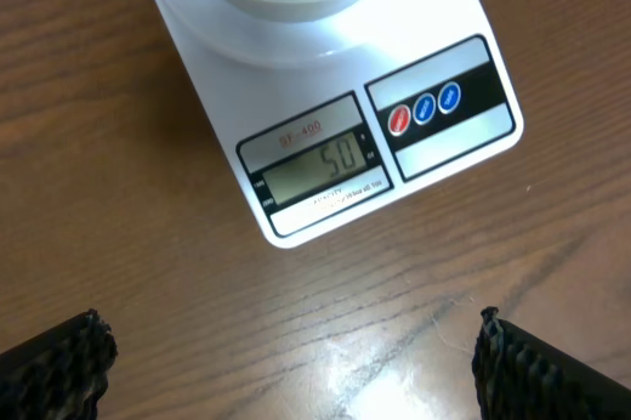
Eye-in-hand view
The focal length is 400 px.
<question>Exercise: find the lateral displacement from the fingertips to the bowl at (282, 9). Measure in inches.</question>
<answer>left by 0.2</answer>
<question>Compute the lateral displacement of the scale at (359, 100) from the center of the fingertips. Measure in inches.</question>
<answer>right by 1.3</answer>
<question>up/down in my cam frame to face the scale at (359, 100)</question>
<answer>up</answer>
<question>Question for the scene: gripper goes 3 in ahead in its facing direction — is the scale at (359, 100) still beyond it? Return a boolean.</question>
<answer>True</answer>
<question>what is distance of the bowl at (282, 9) to the camera
Measure in inches.</question>
<answer>5.9</answer>
